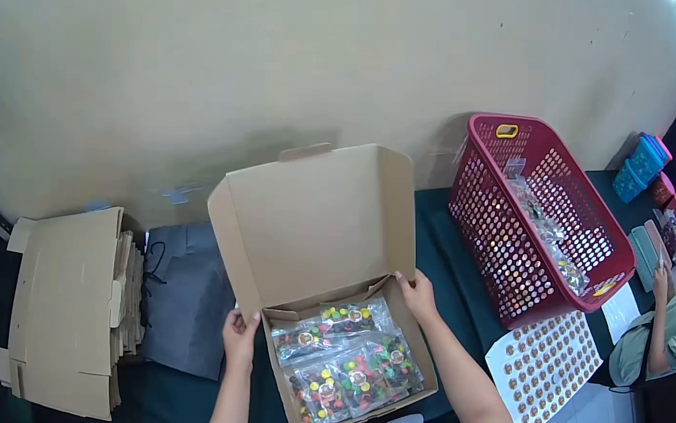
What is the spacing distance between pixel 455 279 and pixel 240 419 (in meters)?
0.643

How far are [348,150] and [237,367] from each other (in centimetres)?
45.0

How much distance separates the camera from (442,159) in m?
0.832

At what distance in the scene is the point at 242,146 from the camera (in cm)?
69.0

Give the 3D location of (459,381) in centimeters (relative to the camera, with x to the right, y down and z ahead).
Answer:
(21.6, 28.9, 41.7)

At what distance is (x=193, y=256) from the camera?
0.714 meters

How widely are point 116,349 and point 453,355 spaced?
0.660 meters

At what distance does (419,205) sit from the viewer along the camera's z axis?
87.9 cm

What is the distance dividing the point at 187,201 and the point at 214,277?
8.51 inches

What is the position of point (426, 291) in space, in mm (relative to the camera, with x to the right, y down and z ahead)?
(180, 159, 567)

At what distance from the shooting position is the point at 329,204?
0.582m

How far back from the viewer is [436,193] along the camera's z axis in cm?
88.9

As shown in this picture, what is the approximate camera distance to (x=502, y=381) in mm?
582

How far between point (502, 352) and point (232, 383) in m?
0.662

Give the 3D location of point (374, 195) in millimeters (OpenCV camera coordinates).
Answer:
(75, -32, 599)

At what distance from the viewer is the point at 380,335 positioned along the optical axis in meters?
0.648

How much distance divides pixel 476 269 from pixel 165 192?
882 millimetres

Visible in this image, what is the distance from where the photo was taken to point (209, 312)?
63.1 cm
